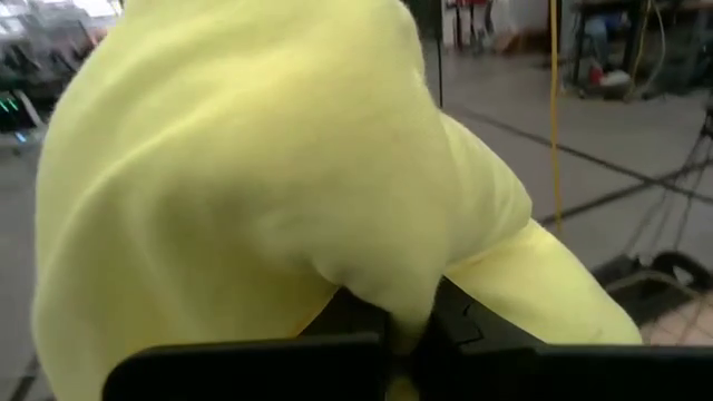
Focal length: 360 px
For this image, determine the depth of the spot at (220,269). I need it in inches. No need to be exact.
It's 3 inches away.
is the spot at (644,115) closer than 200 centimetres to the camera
No
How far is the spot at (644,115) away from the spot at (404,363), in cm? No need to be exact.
Roughly 433 centimetres.
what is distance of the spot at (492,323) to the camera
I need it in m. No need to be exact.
Estimated at 0.06 metres.
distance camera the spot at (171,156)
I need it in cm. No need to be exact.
It's roughly 8 centimetres from the lens.
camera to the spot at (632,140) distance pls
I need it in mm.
I'd say 2944 millimetres.
